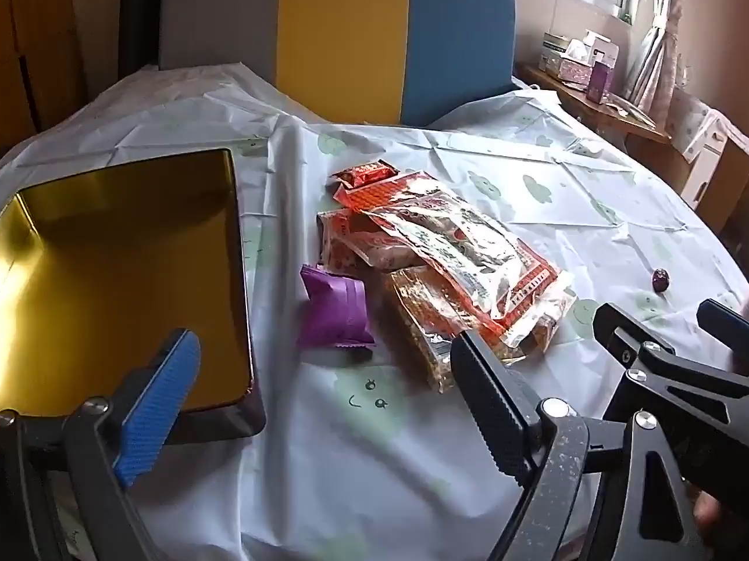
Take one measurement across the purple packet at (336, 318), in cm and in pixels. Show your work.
True span ≈ 5.0 cm
Edge pixels: (336, 274), (336, 347)
Span in the image = 347 - 274 = 73 px
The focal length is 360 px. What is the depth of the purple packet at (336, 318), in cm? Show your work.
Distance = focal length * true span / span in the image = 360 * 5.0 / 73 = 24.7 cm
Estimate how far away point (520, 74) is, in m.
1.163
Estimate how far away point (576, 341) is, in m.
0.246
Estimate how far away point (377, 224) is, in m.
0.292
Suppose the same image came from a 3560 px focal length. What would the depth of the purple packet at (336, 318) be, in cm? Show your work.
Distance = focal length * true span / span in the image = 3560 * 5.0 / 73 = 243.8 cm
